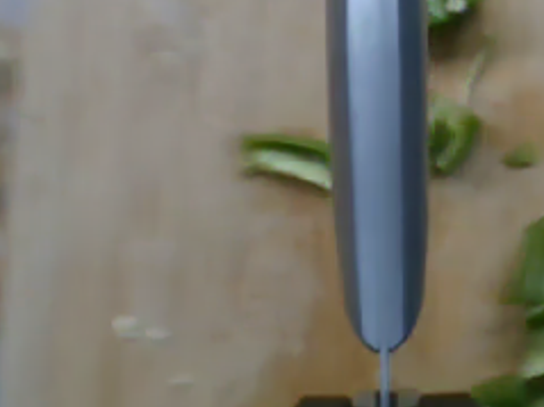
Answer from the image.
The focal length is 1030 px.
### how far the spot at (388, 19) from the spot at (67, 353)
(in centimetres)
~22.6 cm

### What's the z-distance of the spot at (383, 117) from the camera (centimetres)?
~15.1 cm

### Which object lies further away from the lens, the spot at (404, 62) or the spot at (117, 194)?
The spot at (117, 194)

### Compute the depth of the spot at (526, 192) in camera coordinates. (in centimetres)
~31.9 cm

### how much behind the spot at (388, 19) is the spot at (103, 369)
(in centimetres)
~19.6 cm

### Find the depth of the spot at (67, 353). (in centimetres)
~34.6 cm

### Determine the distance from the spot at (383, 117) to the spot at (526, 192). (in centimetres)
~17.9 cm

